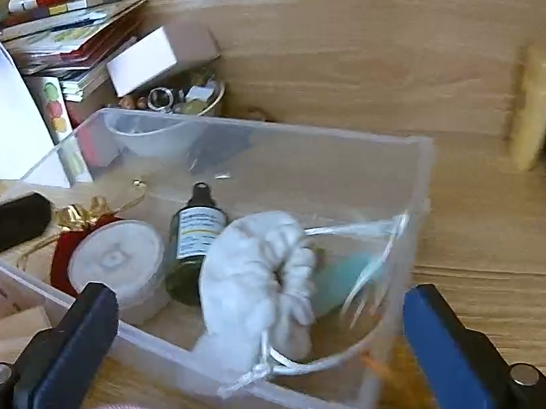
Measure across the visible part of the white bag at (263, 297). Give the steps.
True size ≈ 4.6 cm
Edge pixels: (198, 293), (311, 301)
Size in pixels = √((311 - 198)² + (301 - 293)²) = 113 px
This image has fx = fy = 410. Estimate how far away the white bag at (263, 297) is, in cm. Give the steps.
Distance from the camera = focal length · true size / size in pixels = 410 · 4.6 / 113 = 16.7 cm
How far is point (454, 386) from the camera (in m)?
0.07
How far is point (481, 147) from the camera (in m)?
0.33
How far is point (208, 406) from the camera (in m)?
0.20
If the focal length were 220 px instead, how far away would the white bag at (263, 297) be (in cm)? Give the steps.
Distance from the camera = focal length · true size / size in pixels = 220 · 4.6 / 113 = 9.0 cm
